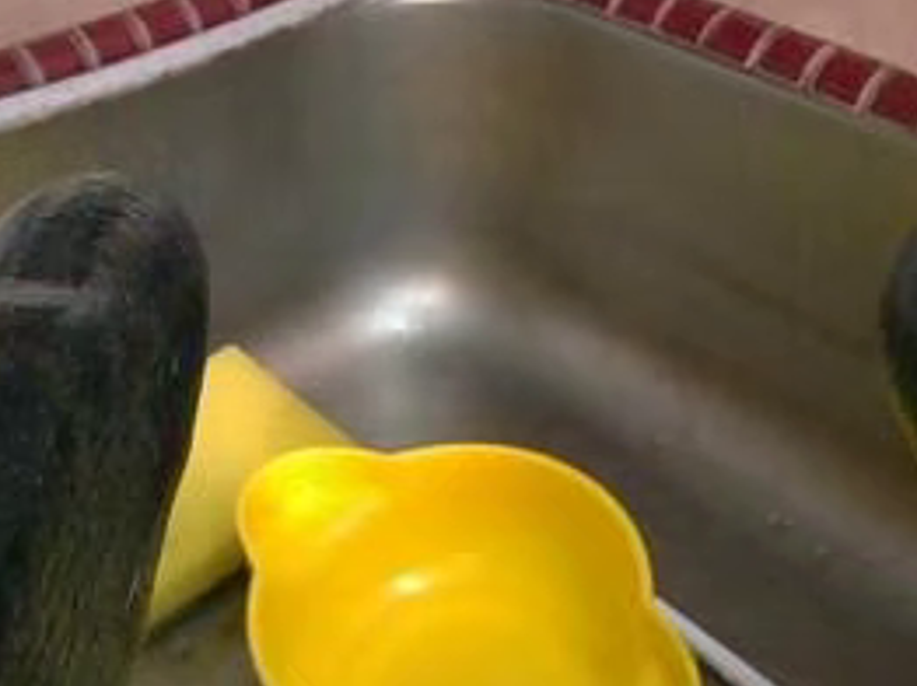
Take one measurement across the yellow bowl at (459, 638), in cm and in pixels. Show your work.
Actual size: about 10.9 cm
Edge pixels: (249, 644), (672, 633)
Size in pixels = sqrt((672 - 249)^2 + (644 - 633)^2) = 423 px
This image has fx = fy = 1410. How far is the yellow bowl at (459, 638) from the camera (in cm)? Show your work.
Depth = focal length * actual size / size in pixels = 1410 * 10.9 / 423 = 36.3 cm
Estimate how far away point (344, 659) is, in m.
0.389
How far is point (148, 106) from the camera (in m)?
0.450
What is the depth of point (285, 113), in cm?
48.8
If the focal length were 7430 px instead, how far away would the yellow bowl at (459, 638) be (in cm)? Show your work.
Depth = focal length * actual size / size in pixels = 7430 * 10.9 / 423 = 191.5 cm
